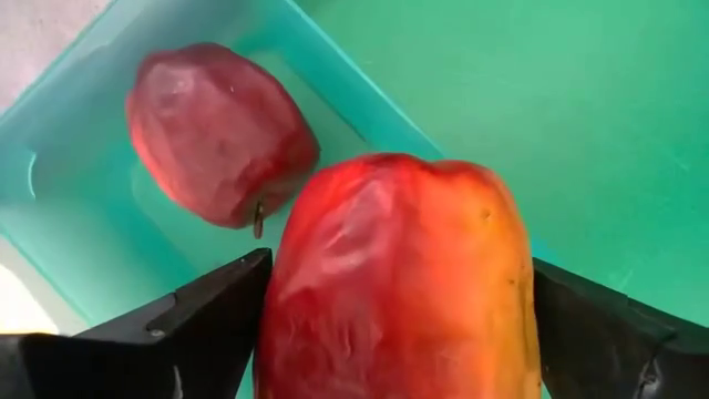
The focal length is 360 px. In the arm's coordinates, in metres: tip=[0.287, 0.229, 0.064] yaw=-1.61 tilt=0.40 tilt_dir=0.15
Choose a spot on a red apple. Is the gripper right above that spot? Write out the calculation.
Red apple: pixel (400, 289)
Spot straight below the gripper: (390, 265)
Gap right in the image: about 0.002 m
Gap up in the image: about 0.000 m
Image right, in the arm's axes = (cos(yaw), sin(yaw)) = (cos(-1.61), sin(-1.61)) = (-0.039, -0.999)
Image up, in the arm's axes = (-sin(yaw), cos(yaw)) = (0.999, -0.039)
Move = gap right * image right + gap up * image up = 0.002 * (-0.039, -0.999) + 0.000 * (0.999, -0.039) = (0.000, -0.002) m
New position = tip + move = (0.287, 0.229) + (0.000, -0.002) = (0.287, 0.227) m
Distance to move = sqrt(0.000^2 + (-0.002)^2) = 0.002 m
Lined up (within 0.02 m)? 0.002 < 0.02, so yes
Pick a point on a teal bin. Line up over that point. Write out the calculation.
Teal bin: pixel (67, 222)
Spot straight below the gripper: (390, 265)
Gap right in the image: about -0.166 m
Gap up in the image: about 0.014 m
Image right, in the arm's axes = (cos(yaw), sin(yaw)) = (cos(-1.61), sin(-1.61)) = (-0.039, -0.999)
Image up, in the arm's axes = (-sin(yaw), cos(yaw)) = (0.999, -0.039)
Move = gap right * image right + gap up * image up = -0.166 * (-0.039, -0.999) + 0.014 * (0.999, -0.039) = (0.020, 0.165) m
New position = tip + move = (0.287, 0.229) + (0.020, 0.165) = (0.307, 0.394) m
Distance to move = sqrt(0.020^2 + 0.165^2) = 0.166 m
Lined up already (within 0.02 m)? 0.166 >= 0.02, so no
